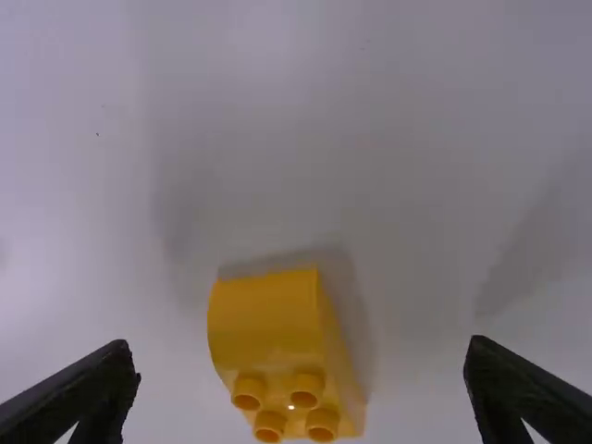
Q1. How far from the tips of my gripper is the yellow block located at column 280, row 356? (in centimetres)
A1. 0.7 cm

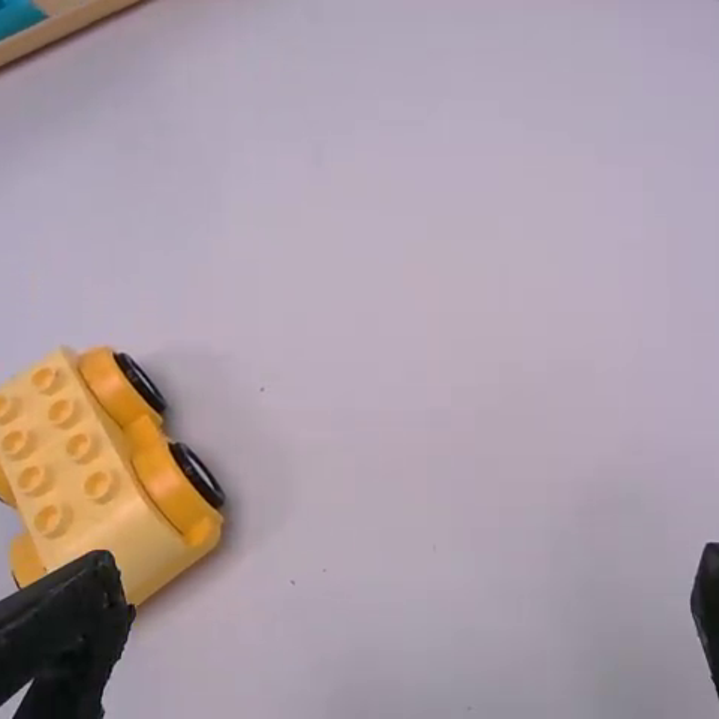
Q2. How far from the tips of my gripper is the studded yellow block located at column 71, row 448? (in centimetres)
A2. 13.4 cm

